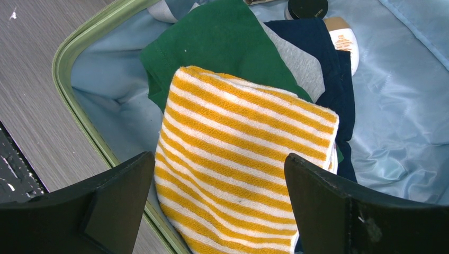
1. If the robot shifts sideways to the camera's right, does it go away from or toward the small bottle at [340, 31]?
Toward.
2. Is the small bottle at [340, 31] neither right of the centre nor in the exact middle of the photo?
No.
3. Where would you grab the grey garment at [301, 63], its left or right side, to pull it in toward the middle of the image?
Left.
